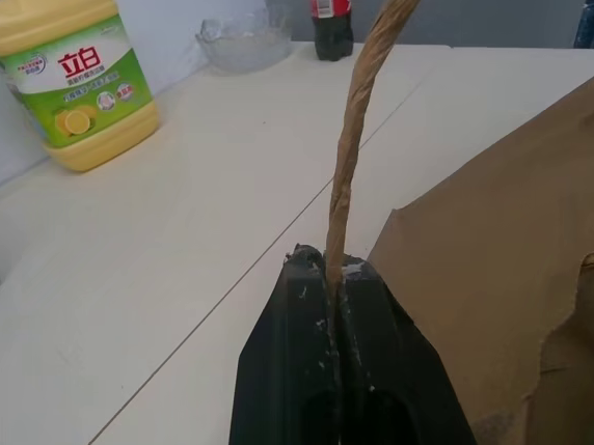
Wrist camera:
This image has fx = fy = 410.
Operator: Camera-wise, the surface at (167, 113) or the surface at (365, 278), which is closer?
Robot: surface at (365, 278)
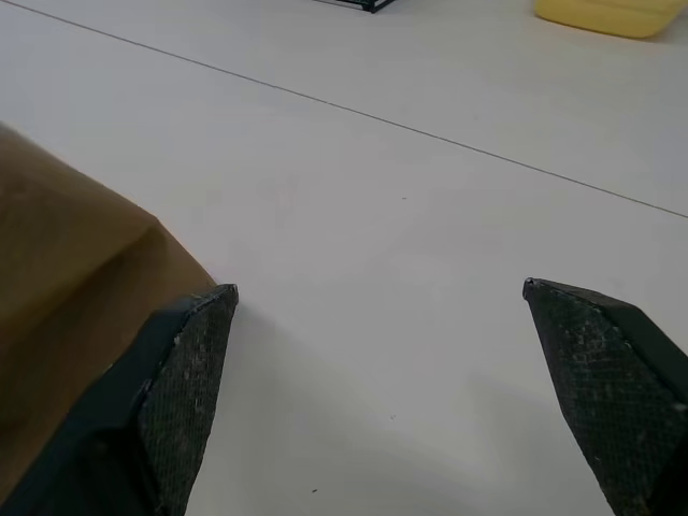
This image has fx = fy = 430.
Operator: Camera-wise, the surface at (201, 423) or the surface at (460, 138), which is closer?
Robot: surface at (201, 423)
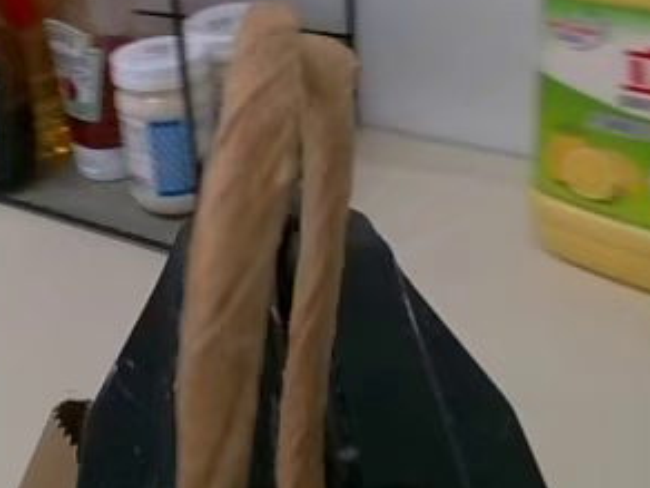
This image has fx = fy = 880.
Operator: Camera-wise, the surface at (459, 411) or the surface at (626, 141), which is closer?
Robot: surface at (459, 411)
